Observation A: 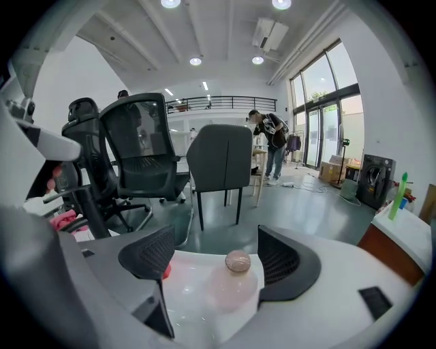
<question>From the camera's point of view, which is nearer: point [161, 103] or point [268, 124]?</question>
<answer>point [161, 103]</answer>
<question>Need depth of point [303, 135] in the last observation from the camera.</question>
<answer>3.28 m</answer>
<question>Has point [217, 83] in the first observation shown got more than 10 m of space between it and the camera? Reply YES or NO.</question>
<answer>NO</answer>
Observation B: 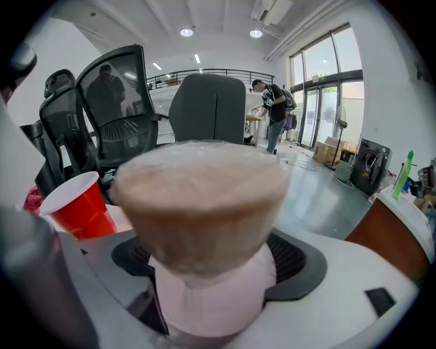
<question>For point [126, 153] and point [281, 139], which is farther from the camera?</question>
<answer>point [281, 139]</answer>
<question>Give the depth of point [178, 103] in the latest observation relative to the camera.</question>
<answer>0.40 m</answer>
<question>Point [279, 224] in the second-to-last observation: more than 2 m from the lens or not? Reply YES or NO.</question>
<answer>NO</answer>
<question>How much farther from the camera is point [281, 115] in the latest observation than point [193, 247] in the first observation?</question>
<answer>0.63 m</answer>
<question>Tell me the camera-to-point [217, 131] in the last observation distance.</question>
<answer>0.51 m</answer>
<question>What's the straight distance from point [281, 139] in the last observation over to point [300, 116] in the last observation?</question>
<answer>1.17 m</answer>
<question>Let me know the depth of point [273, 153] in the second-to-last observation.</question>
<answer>1.74 m</answer>
